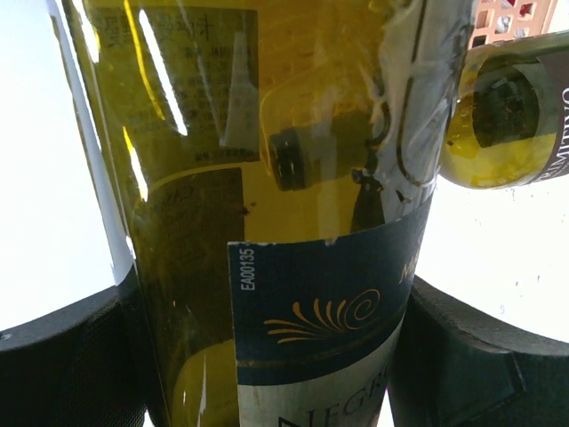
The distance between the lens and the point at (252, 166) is 2in.
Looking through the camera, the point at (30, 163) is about 23in away.
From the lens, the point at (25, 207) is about 22in away.
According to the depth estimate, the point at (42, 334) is 3in from the camera.
